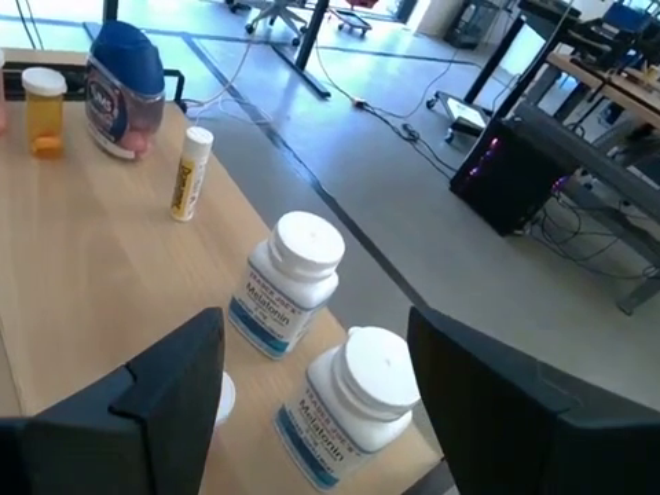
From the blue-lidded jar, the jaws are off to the right as seen in the photo.
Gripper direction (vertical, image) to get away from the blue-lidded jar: down.
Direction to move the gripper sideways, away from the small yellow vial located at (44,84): right.
